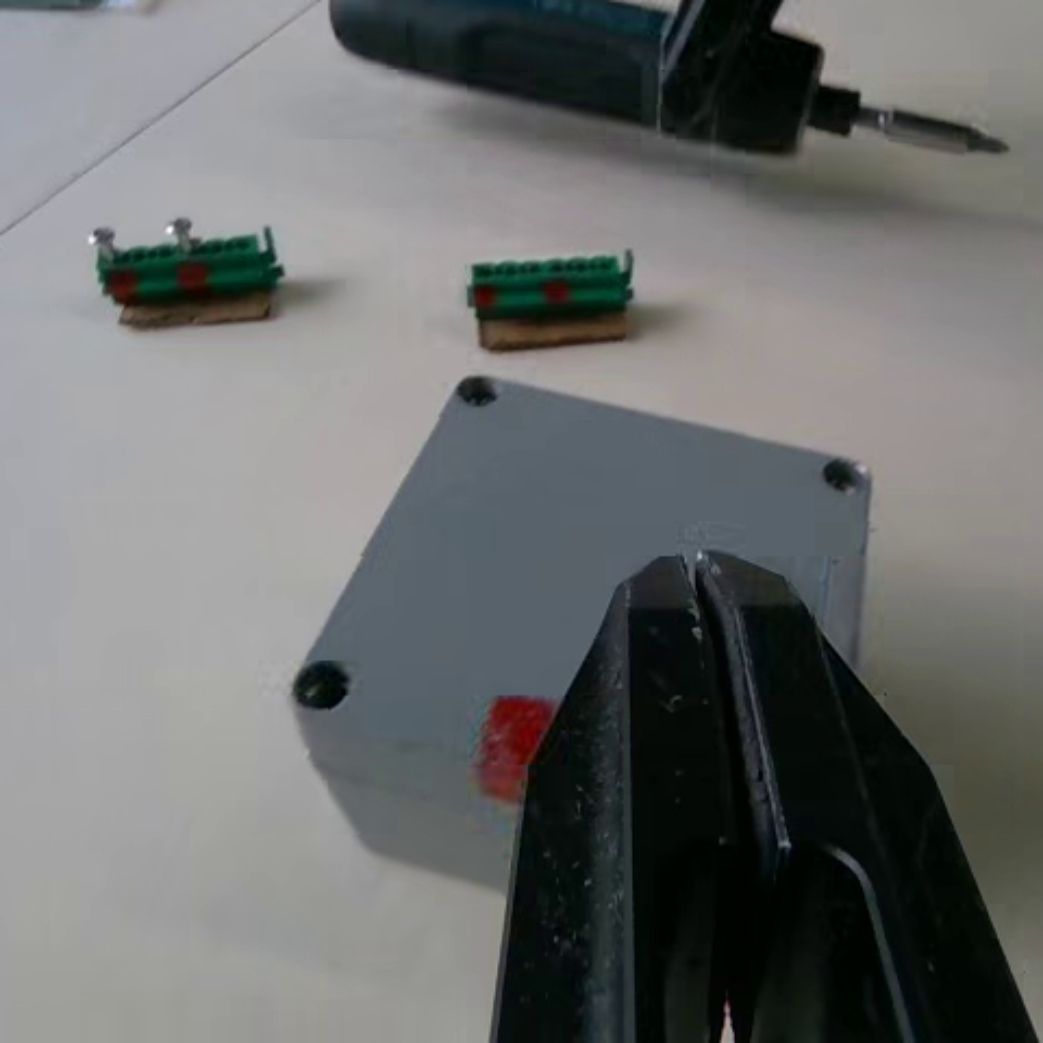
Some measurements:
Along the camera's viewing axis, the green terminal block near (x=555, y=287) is 0.249 m out.
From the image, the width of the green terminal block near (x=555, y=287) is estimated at 0.017 m.
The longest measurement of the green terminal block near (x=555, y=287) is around 0.048 m.
